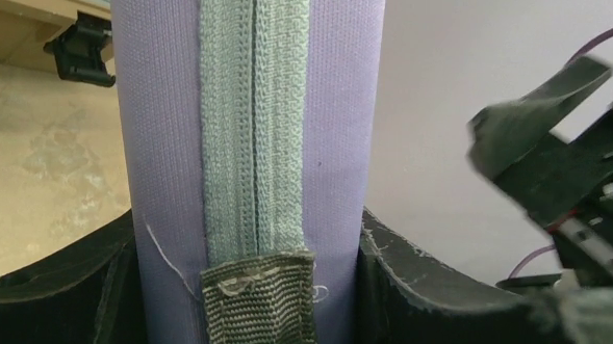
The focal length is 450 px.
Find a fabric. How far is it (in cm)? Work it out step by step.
Position in the image: (256, 288)
Endpoints: (207, 314), (312, 307)
Apparent size = √((312 − 207)² + (314 − 307)²) = 105 px
Physical size ≈ 1.8 cm
Distance from the camera = focal length × physical size ÷ apparent size = 450 × 1.8 ÷ 105 = 7.7 cm
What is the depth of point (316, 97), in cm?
7.2
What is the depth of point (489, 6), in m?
0.831
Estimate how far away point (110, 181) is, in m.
0.587
